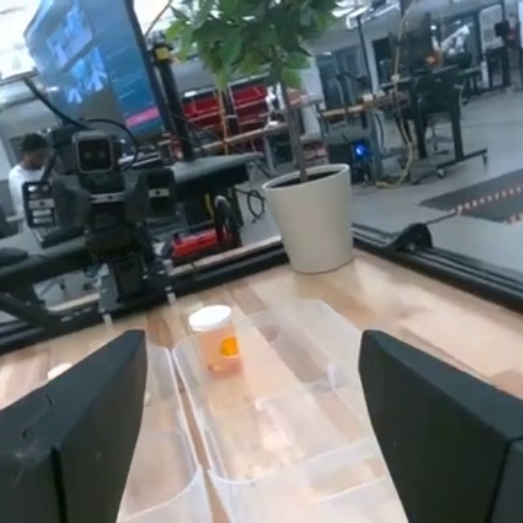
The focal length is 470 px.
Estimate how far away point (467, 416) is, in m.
0.064
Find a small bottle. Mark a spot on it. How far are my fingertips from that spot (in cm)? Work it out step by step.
Where the fingertips would meet: pixel (247, 344), depth ≈ 10.9 cm
Small bottle: pixel (209, 320), depth ≈ 51.5 cm
Ahead = object depth − fingertip depth = 51.5 − 10.9 = 40.6 cm
Right of the fingertips ≈ -0.1 cm
Down from the fingertips ≈ 4.3 cm
Total distance = √(ahead² + right² + down²) = √(40.6² + (-0.1)² + 4.3²) = 40.8 cm
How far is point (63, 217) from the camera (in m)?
0.576
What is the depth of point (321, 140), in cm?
412.5
